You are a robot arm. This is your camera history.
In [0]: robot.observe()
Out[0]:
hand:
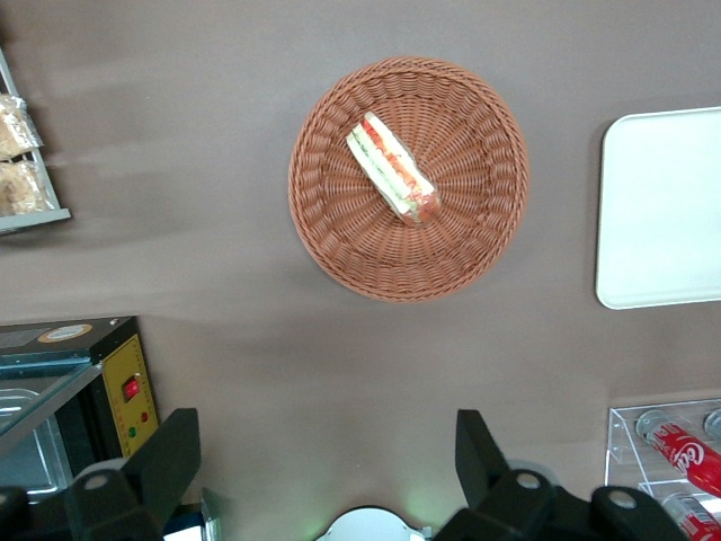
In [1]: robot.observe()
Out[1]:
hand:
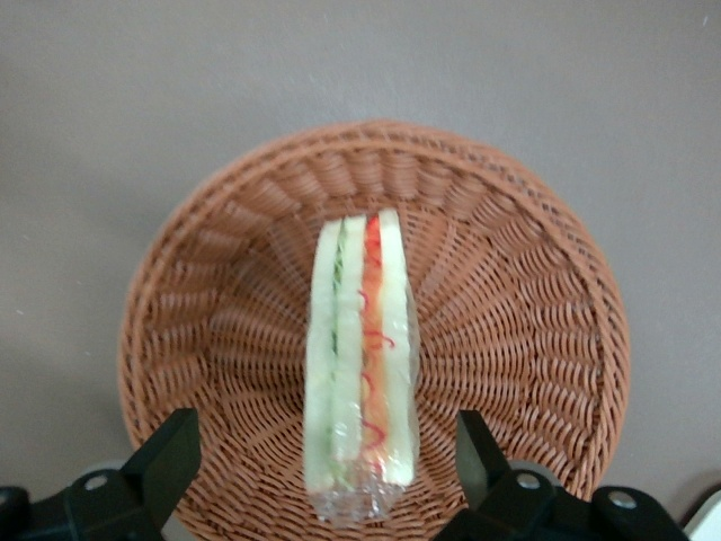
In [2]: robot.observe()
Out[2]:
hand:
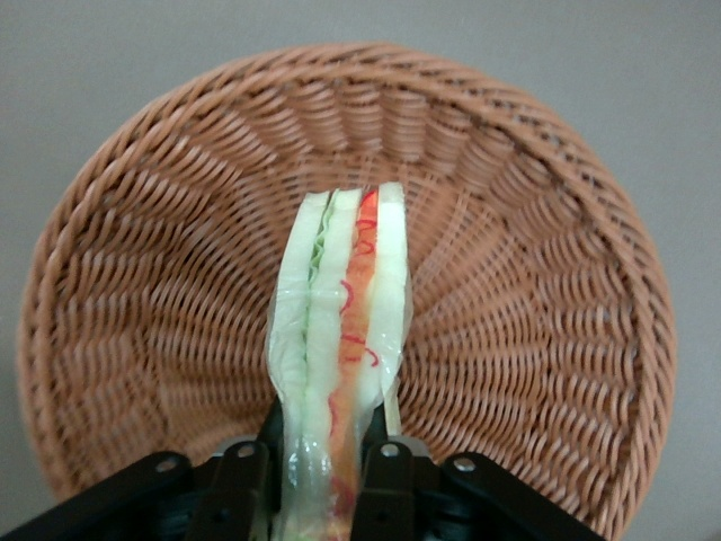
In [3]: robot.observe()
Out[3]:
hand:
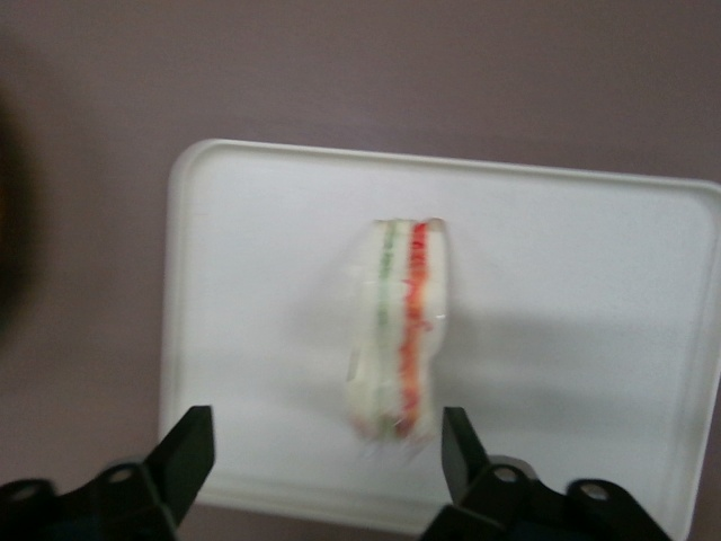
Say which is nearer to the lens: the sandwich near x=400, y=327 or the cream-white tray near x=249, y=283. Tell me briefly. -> It looks like the sandwich is nearer.
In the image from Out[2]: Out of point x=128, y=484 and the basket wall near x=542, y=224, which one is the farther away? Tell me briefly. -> I'd go with the basket wall near x=542, y=224.
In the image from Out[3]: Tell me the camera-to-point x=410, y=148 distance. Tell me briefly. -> Somewhere near 29.6 cm.
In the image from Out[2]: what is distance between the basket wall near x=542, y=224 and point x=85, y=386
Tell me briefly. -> Estimated: 23.4 cm.
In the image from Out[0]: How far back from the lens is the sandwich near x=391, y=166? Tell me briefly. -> That's 48.5 cm.
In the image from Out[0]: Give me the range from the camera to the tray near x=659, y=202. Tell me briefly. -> That's 59.6 cm.
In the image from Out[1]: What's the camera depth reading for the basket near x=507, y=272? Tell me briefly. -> It's roughly 28.2 cm from the lens.
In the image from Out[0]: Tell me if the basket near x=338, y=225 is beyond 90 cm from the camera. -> No.
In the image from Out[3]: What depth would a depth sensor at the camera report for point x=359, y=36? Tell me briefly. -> 29.1 cm, roughly.
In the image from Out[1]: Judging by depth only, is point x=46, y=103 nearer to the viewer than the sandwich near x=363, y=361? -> No.
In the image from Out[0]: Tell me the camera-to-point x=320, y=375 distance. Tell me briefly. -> 65.6 cm.
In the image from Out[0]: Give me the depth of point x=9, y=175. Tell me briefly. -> About 53.5 cm from the camera.
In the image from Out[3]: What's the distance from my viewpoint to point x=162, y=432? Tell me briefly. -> Roughly 33.4 cm from the viewpoint.
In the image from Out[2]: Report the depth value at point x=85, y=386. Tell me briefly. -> Around 21.2 cm.
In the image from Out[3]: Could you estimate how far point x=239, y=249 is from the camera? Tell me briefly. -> I'd say 31.2 cm.
